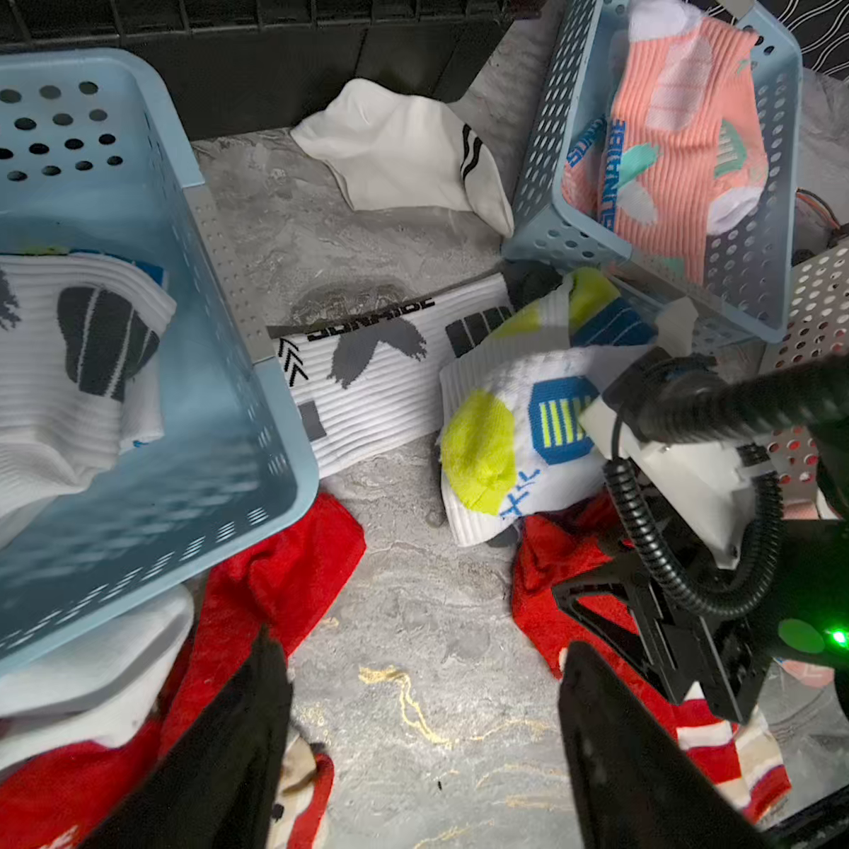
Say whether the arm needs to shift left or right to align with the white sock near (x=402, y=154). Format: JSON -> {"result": "left"}
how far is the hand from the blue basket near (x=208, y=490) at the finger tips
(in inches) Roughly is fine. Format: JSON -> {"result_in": 8}
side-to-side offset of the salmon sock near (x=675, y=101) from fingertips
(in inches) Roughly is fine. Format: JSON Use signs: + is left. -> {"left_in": -8}
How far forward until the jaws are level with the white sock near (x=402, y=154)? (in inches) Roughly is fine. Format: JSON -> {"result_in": 13}
